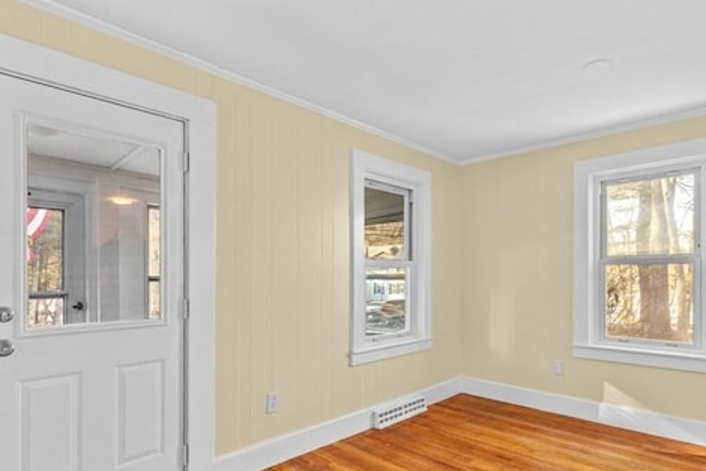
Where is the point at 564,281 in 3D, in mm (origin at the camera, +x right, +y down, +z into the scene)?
(1811, 396, 3657)

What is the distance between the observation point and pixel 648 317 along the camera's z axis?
3.27 metres

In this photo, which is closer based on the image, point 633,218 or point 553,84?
point 553,84

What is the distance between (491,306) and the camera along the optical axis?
13.6 feet

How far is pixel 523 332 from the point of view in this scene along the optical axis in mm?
3893

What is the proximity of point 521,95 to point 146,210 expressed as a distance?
2367mm

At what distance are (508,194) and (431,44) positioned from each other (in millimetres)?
2163

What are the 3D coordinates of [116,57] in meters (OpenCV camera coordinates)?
(-1.14, -0.85, 2.32)

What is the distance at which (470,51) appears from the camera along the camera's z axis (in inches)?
94.0

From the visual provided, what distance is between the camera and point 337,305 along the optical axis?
3.27m

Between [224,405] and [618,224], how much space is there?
324cm

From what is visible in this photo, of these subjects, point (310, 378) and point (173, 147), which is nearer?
point (173, 147)

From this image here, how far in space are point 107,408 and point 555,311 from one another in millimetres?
3316

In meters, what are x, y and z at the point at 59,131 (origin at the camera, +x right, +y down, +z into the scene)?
(-1.31, -0.46, 2.14)

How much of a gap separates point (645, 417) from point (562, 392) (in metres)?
0.64

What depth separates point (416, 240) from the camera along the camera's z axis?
406 centimetres

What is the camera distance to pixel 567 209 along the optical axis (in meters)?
3.70

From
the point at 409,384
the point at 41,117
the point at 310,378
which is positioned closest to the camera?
the point at 41,117

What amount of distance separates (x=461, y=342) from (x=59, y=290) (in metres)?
3.44

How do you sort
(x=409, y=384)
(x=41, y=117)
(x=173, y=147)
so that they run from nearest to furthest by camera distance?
(x=41, y=117) → (x=173, y=147) → (x=409, y=384)

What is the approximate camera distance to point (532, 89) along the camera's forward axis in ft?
9.23

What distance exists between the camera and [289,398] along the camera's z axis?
287cm

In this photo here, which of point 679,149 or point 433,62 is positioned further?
point 679,149
